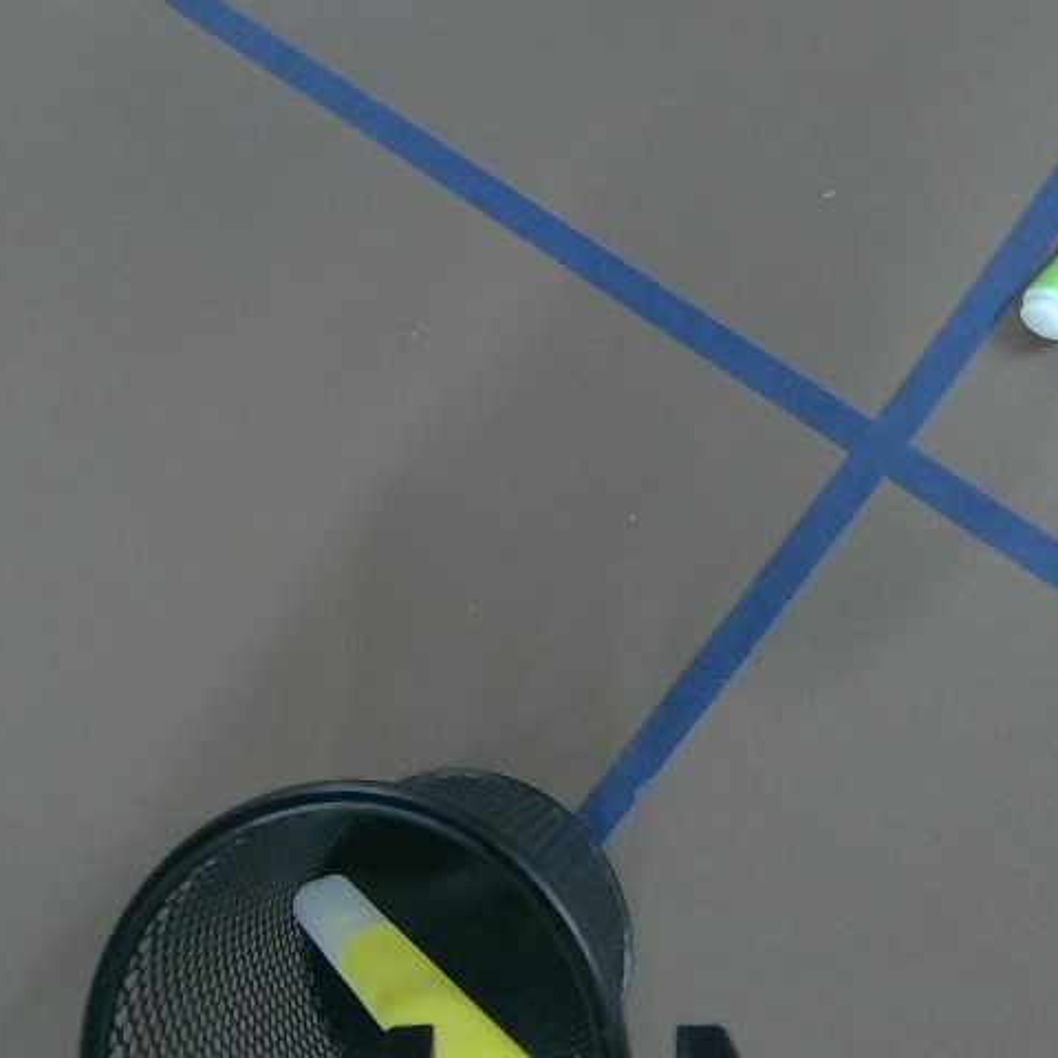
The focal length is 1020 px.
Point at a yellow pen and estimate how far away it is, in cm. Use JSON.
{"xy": [411, 973], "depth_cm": 19.3}
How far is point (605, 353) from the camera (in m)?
0.271
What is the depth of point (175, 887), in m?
0.202
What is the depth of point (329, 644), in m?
0.272
